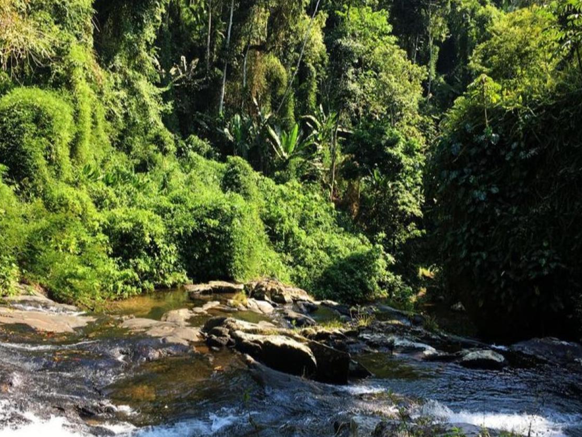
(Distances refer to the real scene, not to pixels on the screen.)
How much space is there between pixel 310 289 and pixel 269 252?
5.81ft

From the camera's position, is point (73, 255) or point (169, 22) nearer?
point (73, 255)

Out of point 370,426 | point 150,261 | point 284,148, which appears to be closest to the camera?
point 370,426

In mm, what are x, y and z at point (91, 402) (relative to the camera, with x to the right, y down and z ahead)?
(-1801, 1662, 4573)

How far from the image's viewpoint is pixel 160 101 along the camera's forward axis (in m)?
19.8

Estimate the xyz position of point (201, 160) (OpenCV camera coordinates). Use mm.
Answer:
(-3436, -2214, 19419)

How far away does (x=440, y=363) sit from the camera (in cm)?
722

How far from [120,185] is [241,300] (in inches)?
201

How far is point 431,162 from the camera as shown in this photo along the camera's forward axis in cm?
1010

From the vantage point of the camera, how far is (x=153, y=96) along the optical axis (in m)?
19.2

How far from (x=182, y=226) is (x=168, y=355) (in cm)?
671

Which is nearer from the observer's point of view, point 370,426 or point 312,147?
point 370,426

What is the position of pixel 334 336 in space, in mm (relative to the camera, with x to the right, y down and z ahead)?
(702, 1913, 8198)

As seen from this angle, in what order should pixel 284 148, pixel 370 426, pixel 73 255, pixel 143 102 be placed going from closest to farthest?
pixel 370 426 → pixel 73 255 → pixel 143 102 → pixel 284 148

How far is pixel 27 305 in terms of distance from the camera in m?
7.63

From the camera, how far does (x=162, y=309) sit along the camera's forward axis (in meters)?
9.50

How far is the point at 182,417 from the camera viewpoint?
14.9ft

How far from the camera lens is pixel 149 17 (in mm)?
17649

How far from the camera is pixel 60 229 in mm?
9362

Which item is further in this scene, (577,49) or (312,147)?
(312,147)

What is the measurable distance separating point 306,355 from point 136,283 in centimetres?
605

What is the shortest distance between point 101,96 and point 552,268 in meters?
13.2

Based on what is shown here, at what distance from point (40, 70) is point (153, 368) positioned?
10.2m
